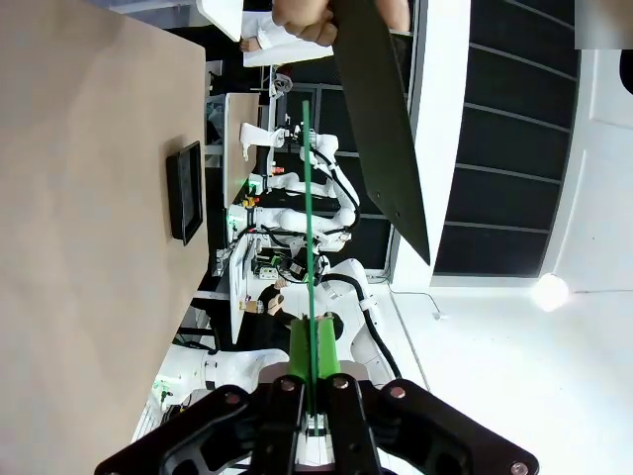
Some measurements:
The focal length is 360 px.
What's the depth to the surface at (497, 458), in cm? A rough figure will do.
roughly 7 cm
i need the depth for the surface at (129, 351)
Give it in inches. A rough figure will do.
roughly 19 in
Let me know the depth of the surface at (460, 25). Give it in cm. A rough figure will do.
roughly 382 cm
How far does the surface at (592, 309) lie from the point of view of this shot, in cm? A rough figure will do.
roughly 425 cm
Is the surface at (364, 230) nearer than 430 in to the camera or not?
yep
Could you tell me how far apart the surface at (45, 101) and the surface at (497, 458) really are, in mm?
roughly 395 mm
